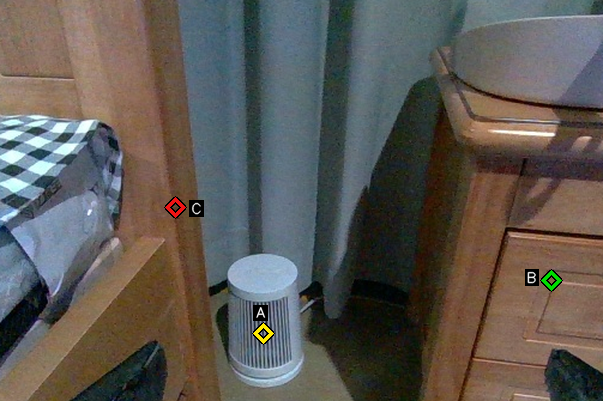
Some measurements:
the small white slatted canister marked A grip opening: 0.115 m
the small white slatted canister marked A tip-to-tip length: 0.224 m
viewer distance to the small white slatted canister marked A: 0.775 m
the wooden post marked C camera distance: 0.398 m
